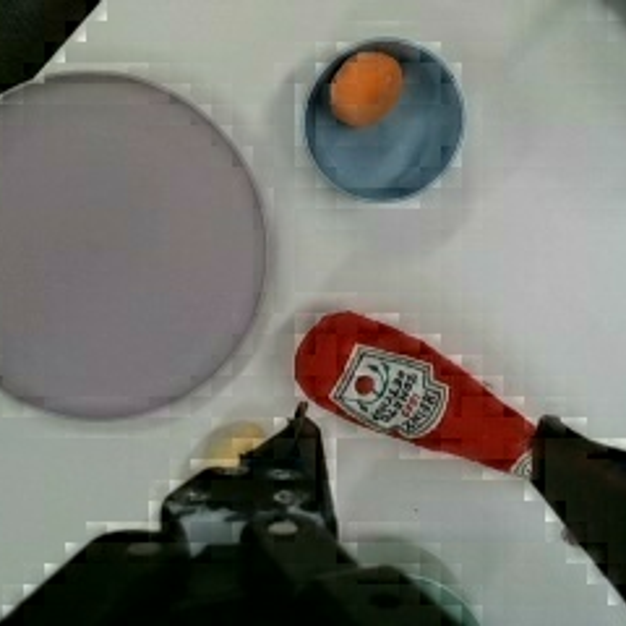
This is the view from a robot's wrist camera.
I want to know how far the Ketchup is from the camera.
54.7 cm.

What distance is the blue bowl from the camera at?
57.2 cm.

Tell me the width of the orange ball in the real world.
5.0 cm.

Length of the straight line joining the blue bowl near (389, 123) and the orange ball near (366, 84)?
3.2 cm.

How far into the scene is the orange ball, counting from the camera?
56.1 cm.

